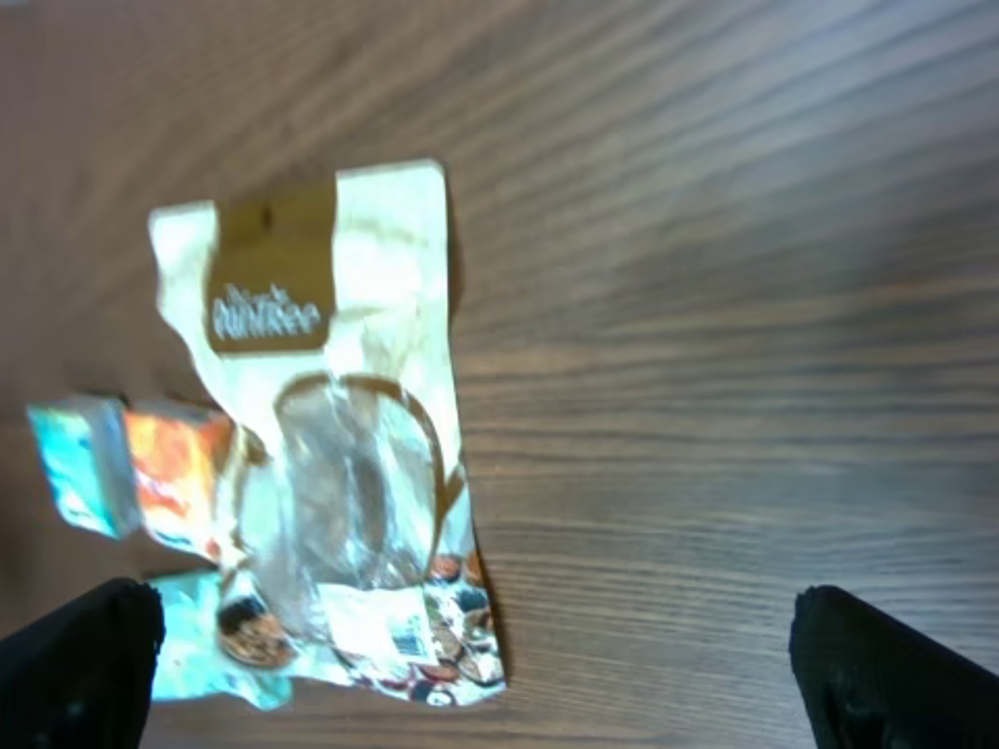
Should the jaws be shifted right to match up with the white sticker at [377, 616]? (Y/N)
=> N
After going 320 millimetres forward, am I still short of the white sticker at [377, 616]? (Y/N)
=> N
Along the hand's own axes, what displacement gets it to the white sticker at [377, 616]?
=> 47 millimetres left / 138 millimetres down / 141 millimetres forward
